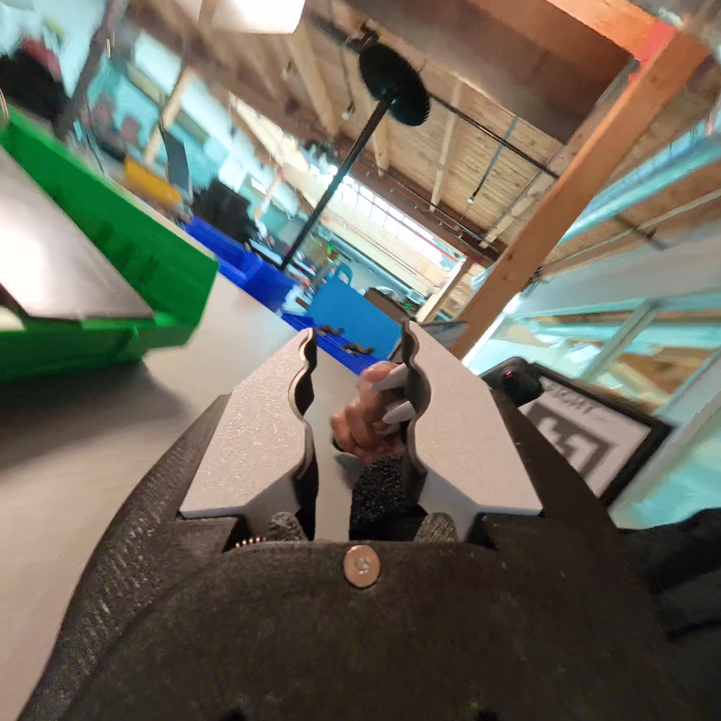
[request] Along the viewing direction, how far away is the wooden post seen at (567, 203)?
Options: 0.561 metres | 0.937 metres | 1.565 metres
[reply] 1.565 metres
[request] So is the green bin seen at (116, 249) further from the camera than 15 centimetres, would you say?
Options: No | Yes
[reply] Yes
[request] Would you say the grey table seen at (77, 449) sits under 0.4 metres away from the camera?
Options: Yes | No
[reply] Yes
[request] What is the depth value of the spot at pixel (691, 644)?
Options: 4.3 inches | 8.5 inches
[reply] 8.5 inches
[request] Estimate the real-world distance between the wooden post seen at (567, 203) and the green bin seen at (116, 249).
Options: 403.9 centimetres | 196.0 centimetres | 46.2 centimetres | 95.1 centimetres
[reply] 196.0 centimetres
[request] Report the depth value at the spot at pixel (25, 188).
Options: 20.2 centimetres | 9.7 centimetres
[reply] 20.2 centimetres
